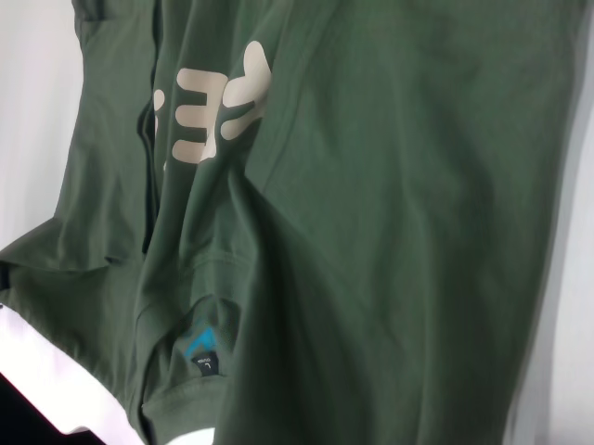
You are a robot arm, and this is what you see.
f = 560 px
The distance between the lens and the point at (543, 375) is 19.0 cm.
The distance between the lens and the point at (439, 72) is 21.4 cm.
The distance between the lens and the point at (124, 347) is 39.7 cm.
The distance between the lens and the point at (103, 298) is 42.0 cm.
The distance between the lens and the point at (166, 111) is 35.2 cm.
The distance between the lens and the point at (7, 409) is 68.8 cm.
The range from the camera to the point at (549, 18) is 18.2 cm.
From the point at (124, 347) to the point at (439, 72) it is 29.2 cm.
